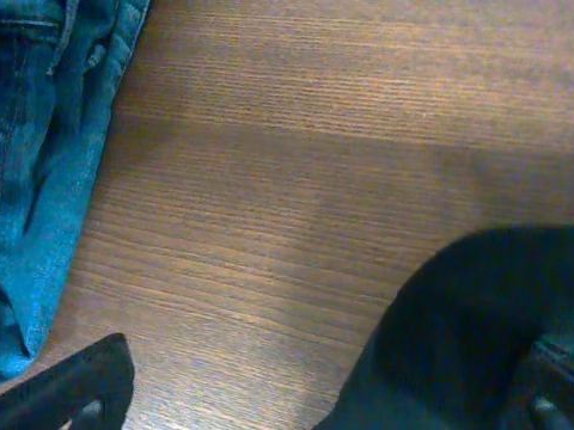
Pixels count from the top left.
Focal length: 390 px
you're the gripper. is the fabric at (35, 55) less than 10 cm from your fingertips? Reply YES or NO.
NO
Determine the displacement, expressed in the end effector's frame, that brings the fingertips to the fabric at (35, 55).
left by 14.3 cm, up by 6.0 cm and forward by 13.7 cm
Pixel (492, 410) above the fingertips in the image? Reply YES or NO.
NO
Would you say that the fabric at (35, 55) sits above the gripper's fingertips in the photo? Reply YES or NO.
YES
